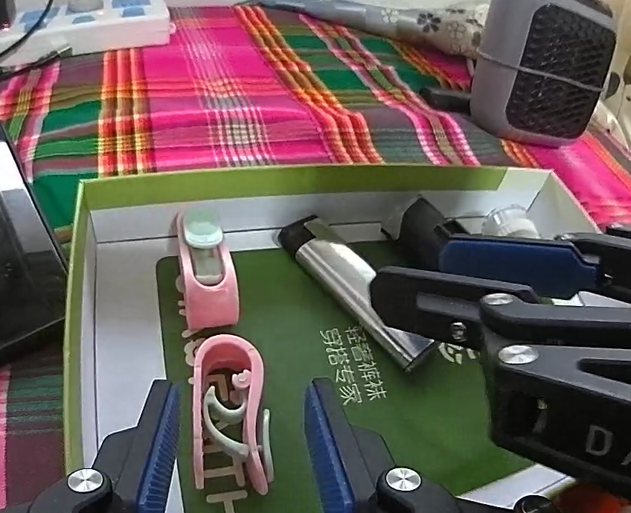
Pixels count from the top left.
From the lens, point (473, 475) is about 14.4 cm away.
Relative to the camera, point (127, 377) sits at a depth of 14.2 cm.
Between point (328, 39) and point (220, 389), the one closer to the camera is point (220, 389).
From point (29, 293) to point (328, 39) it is 34.6 cm.
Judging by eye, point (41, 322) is 14.2 cm from the camera.
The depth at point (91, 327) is 14.4 cm.
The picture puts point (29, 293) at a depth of 14.8 cm.
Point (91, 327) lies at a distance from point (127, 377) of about 2.2 cm.
